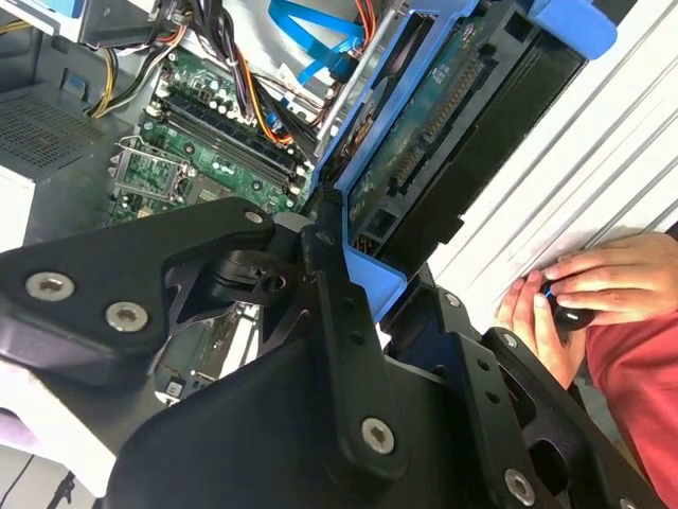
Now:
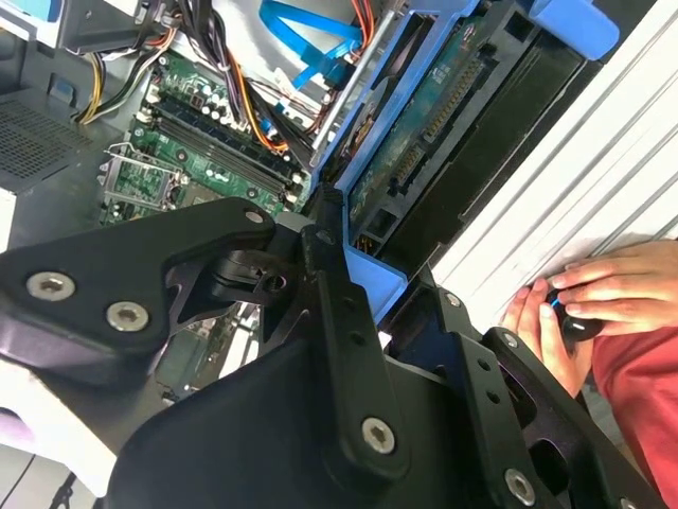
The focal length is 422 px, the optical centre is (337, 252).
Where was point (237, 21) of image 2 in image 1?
[245, 19]
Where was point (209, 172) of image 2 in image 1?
[215, 164]
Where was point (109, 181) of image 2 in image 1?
[119, 173]
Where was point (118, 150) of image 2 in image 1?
[128, 142]
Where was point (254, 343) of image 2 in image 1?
[256, 335]
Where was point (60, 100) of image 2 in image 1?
[73, 94]
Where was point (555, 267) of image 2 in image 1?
[549, 259]
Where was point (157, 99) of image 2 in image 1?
[166, 93]
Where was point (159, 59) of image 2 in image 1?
[169, 56]
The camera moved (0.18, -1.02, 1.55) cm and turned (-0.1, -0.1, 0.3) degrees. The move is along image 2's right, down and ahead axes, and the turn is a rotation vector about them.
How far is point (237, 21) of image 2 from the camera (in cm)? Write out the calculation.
Same point in image 1: (245, 19)
Lens distortion: small
Without the rotation = (245, 19) rotated by (0.1, 0.1, -0.3) degrees = (244, 19)
Parallax in x = 244 - 237 = 7 px, too small to triangulate
Depth by eye ≈ 35.9 cm
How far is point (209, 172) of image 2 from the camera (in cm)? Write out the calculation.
Same point in image 1: (215, 164)
Lens distortion: small
Without the rotation = (215, 164) rotated by (0.1, 0.1, -0.3) degrees = (215, 164)
Parallax in y = 164 - 172 = -8 px, too small to triangulate
Depth by eye ≈ 40.2 cm
